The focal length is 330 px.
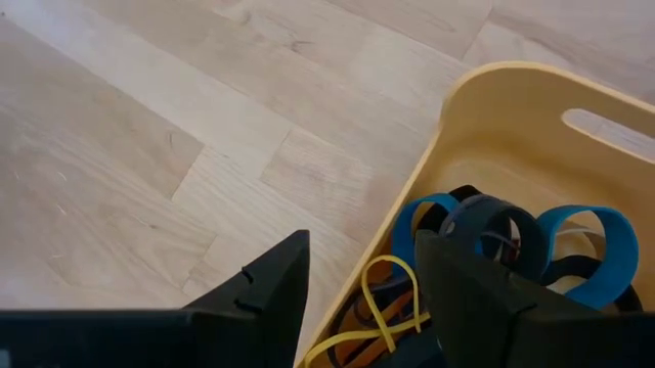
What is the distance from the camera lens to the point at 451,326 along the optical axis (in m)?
0.081

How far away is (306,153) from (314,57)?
0.071 meters

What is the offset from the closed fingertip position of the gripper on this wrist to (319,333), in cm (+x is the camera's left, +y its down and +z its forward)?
(1.5, 5.0, 4.2)

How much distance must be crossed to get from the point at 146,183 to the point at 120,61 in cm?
10.9

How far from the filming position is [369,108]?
8.72 inches

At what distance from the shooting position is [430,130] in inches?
8.32

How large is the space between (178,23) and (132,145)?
0.346 ft

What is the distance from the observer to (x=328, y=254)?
0.685 ft

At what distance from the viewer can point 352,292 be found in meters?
0.162

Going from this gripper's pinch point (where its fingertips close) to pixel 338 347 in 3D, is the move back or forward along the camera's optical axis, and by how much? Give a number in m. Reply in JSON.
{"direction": "forward", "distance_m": 0.053}

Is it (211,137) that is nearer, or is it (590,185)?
(590,185)

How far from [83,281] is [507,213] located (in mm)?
278

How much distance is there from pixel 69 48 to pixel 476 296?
358mm

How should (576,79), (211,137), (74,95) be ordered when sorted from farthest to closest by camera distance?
(74,95) → (211,137) → (576,79)

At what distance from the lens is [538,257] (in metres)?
0.147

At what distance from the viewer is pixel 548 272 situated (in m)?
0.163

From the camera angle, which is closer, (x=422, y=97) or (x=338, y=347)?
(x=338, y=347)

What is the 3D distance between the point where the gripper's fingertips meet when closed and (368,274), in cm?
5.9

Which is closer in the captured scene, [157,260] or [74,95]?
[157,260]

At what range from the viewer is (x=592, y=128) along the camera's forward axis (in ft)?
0.635

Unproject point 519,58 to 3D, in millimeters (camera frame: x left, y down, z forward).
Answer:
(-121, -81, 209)

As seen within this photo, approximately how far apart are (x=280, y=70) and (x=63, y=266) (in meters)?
0.215

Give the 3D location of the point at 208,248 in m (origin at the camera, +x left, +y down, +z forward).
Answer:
(0.082, 0.043, 0.224)

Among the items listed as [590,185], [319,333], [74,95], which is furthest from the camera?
[74,95]

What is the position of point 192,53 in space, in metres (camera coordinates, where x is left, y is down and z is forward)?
(0.106, -0.103, 0.256)

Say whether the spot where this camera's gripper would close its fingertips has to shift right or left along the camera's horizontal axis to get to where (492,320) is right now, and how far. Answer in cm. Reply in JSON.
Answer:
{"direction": "right", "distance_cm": 2.2}

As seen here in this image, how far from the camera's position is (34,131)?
270mm
